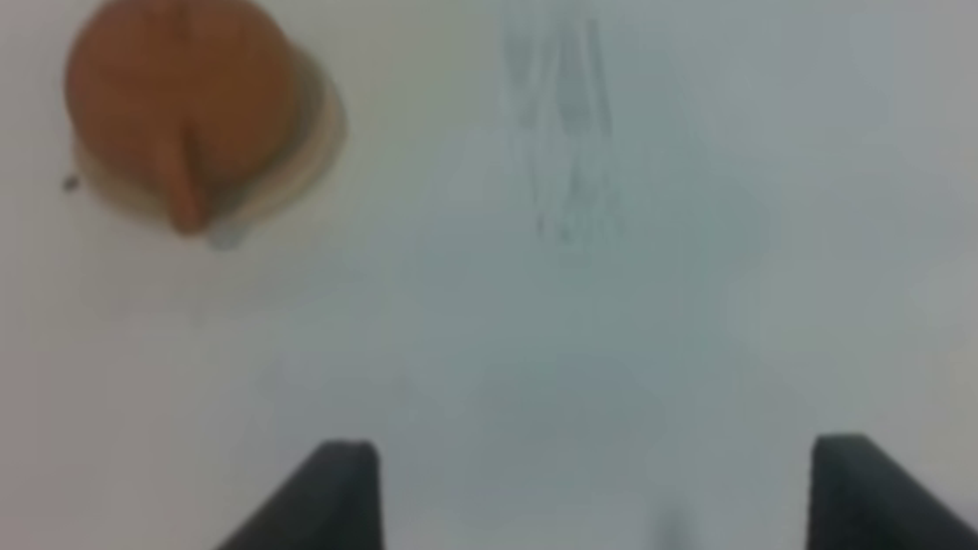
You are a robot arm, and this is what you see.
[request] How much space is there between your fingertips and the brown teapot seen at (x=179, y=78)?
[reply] 0.326 m
